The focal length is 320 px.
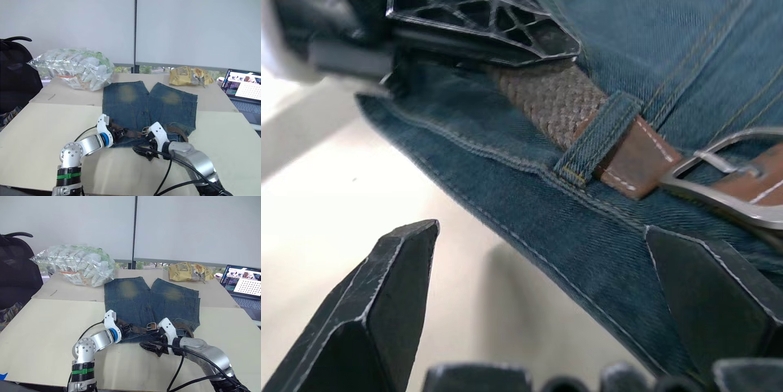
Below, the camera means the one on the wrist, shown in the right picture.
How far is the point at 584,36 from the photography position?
0.152m

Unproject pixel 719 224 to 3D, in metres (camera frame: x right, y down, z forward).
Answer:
(0.063, 0.009, 0.100)

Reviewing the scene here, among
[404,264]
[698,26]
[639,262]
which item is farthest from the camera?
[698,26]

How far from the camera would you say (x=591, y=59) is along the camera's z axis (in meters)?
0.144

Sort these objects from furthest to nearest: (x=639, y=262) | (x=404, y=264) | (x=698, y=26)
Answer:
(x=698, y=26) > (x=639, y=262) > (x=404, y=264)

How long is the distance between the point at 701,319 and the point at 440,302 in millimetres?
82

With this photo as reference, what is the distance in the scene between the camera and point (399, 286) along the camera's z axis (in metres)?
0.071

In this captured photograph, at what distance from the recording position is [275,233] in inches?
5.80

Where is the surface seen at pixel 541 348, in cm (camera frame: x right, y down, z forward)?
(0.6, 4.7, 10.0)

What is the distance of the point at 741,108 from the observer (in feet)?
0.395

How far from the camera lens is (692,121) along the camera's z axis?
0.404ft

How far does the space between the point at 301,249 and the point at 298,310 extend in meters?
0.028

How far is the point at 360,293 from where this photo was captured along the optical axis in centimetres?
6.3

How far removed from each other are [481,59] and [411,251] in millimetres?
81

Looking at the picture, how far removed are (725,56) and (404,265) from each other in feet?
0.483

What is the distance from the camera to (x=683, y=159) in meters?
0.115

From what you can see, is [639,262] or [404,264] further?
[639,262]

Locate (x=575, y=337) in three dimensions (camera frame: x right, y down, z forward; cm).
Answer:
(1.7, 4.3, 9.8)

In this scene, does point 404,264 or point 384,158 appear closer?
point 404,264

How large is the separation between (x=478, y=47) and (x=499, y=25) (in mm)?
12

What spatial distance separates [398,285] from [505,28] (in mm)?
100

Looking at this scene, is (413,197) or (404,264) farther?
(413,197)

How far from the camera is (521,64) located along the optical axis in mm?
128
